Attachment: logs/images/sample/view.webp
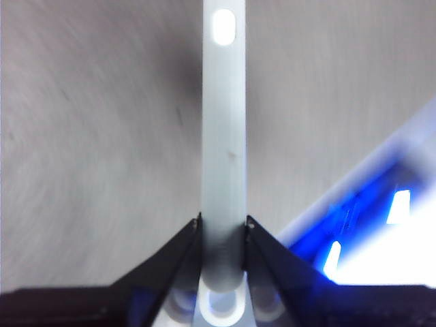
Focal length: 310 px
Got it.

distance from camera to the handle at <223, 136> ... 12 cm.
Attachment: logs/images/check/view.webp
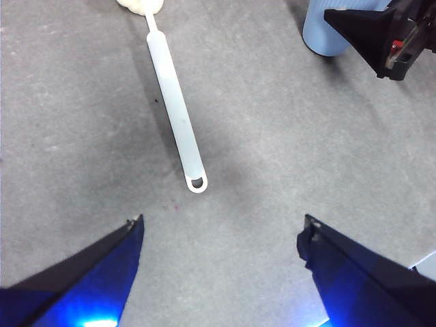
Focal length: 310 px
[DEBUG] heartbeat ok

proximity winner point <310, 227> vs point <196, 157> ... Point <310, 227>.
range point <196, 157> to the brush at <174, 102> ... 6 cm.
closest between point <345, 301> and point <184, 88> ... Point <345, 301>.
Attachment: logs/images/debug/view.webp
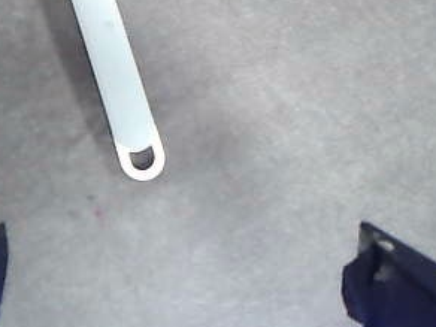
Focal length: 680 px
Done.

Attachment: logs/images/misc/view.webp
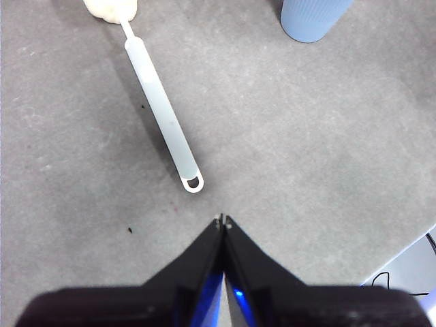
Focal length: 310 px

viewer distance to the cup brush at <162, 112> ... 29 cm.
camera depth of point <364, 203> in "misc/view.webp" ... 31 cm.
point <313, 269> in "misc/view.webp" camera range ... 28 cm.
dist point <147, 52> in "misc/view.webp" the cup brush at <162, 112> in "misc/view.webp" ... 7 cm.
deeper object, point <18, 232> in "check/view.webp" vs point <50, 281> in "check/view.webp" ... Point <18, 232> in "check/view.webp".
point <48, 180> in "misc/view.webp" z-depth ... 28 cm.
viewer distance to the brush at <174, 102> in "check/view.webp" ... 30 cm.
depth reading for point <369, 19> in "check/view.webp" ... 26 cm.
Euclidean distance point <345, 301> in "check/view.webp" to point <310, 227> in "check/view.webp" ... 3 cm.
